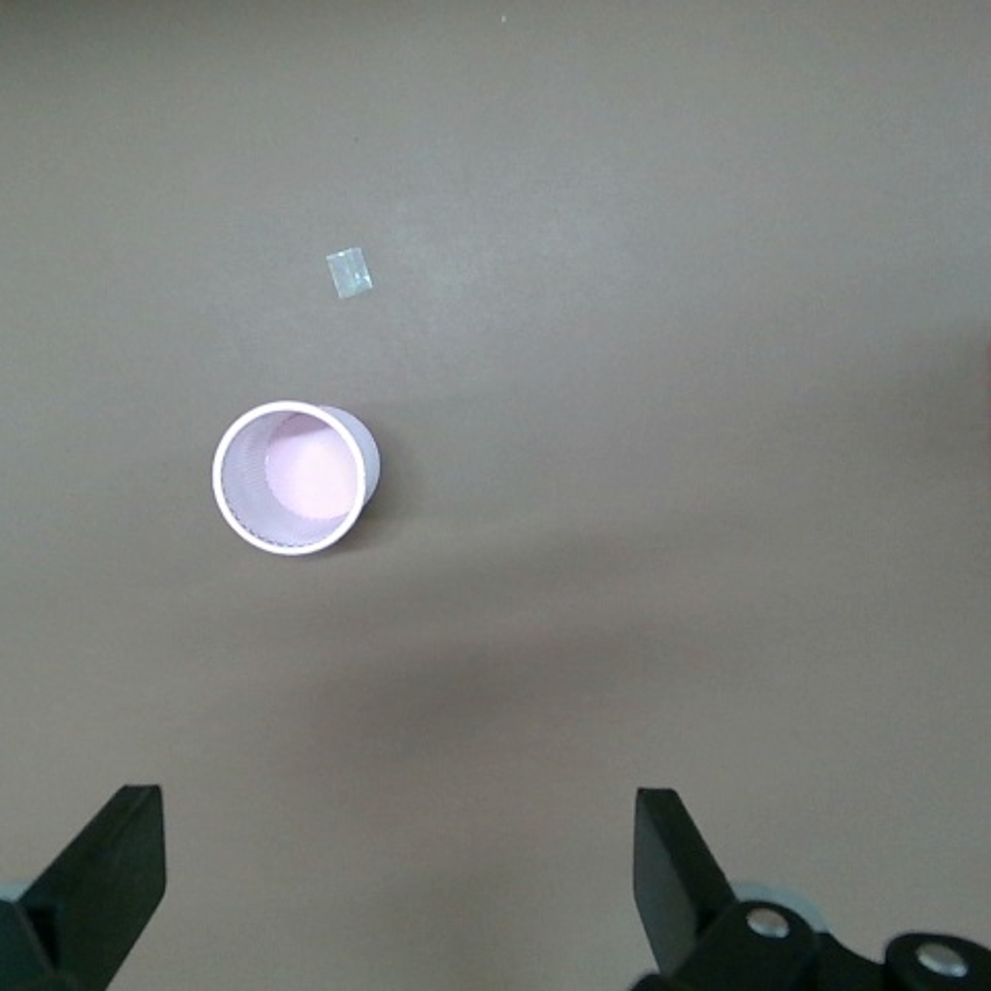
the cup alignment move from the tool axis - 99 millimeters left and 55 millimeters up
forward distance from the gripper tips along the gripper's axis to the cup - 397 millimeters
